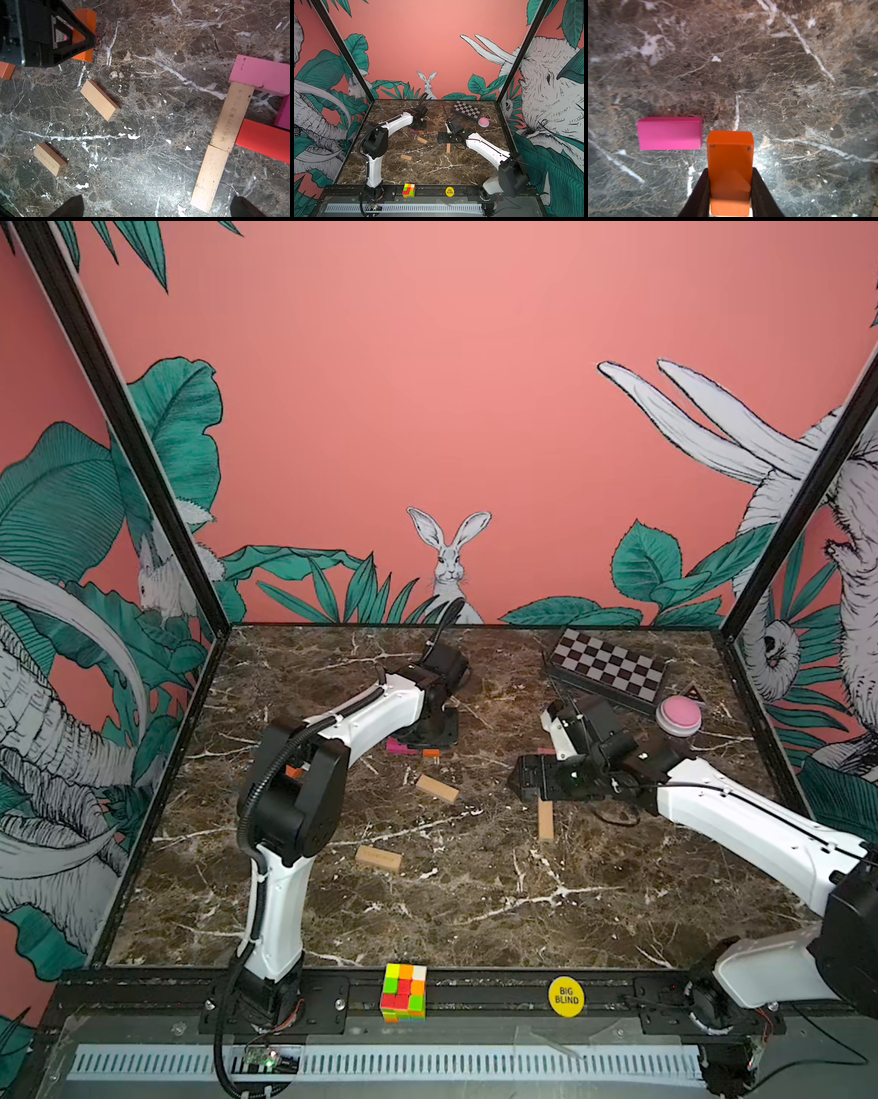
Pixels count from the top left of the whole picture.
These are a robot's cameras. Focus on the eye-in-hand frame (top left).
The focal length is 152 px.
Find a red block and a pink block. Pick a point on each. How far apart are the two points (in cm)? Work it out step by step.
Red block: at (271, 142), depth ≈ 16.1 cm
Pink block: at (263, 75), depth ≈ 16.6 cm
Difference across the image ≈ 6.8 cm
Depth difference = 16.6 - 16.1 = 0.5 cm
Distance = sqrt(difference across the image^2 + depth difference^2) = sqrt(6.8^2 + 0.5^2) = 6.8 cm
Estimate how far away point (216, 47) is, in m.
0.197
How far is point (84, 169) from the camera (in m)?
0.273
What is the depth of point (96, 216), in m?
0.262
